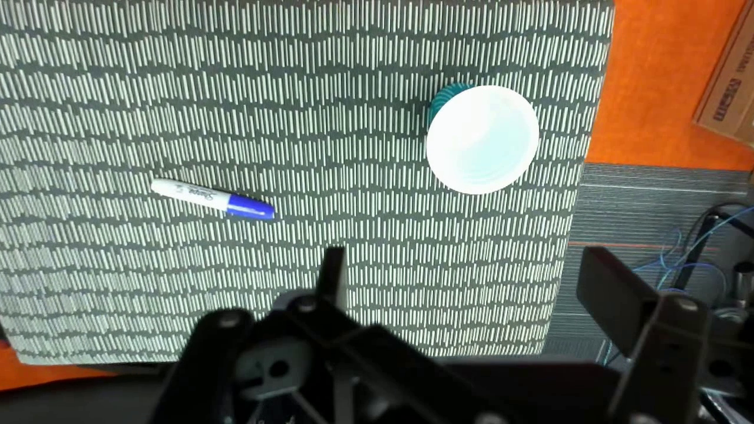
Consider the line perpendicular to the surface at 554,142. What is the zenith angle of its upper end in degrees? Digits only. 0
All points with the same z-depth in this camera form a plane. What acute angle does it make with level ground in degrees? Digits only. 27
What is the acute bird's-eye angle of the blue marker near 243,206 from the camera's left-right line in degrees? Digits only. 20
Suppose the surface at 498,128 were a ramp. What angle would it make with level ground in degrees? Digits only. 3
